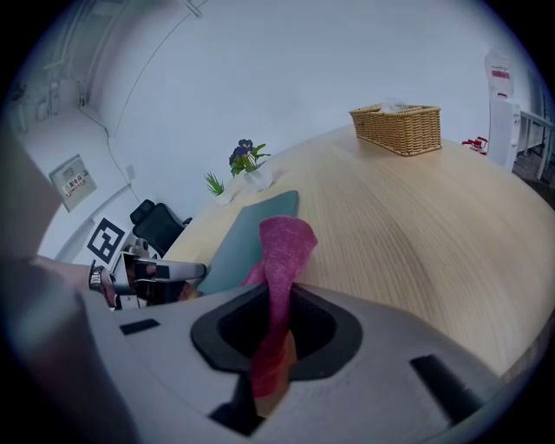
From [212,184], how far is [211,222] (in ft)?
0.46

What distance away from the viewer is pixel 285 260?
0.10 metres

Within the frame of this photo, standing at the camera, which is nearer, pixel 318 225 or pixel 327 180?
pixel 318 225

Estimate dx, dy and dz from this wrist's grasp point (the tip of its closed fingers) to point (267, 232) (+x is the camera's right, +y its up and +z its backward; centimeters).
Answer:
(-0.3, 3.9, -0.9)

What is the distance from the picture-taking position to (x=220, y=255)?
224 mm

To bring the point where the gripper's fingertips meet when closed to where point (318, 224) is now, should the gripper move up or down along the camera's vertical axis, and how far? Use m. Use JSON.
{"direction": "up", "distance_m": 0.043}

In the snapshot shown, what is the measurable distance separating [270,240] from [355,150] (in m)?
0.38

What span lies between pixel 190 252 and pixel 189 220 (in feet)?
4.25

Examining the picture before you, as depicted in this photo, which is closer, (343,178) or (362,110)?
(343,178)

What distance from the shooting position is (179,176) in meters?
1.13

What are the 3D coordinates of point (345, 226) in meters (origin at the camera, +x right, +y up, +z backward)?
(0.088, -0.012, -0.159)

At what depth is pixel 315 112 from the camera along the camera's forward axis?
2.256 feet

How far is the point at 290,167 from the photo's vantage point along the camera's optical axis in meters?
0.45

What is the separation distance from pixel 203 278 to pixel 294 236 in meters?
0.19

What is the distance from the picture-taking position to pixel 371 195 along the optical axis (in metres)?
0.17

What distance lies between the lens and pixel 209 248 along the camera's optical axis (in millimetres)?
292

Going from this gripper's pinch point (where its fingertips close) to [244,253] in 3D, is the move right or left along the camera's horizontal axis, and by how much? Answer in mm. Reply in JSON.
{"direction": "left", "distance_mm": 47}

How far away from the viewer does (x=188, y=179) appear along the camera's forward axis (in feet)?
3.76

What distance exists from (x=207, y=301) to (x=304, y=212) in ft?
0.63

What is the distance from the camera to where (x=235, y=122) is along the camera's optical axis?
794mm

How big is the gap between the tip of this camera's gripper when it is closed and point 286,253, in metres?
0.03

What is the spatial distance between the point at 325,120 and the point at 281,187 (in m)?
0.72

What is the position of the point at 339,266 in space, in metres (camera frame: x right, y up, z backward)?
(0.064, -0.052, -0.125)

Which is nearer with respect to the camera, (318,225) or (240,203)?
(318,225)

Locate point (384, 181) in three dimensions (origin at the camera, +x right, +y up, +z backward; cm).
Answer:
(17.8, 6.0, -18.0)

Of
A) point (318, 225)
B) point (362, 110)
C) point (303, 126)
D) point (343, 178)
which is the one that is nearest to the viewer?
point (318, 225)

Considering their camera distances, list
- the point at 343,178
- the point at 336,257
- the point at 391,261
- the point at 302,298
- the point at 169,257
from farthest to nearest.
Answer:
the point at 169,257 → the point at 343,178 → the point at 336,257 → the point at 391,261 → the point at 302,298
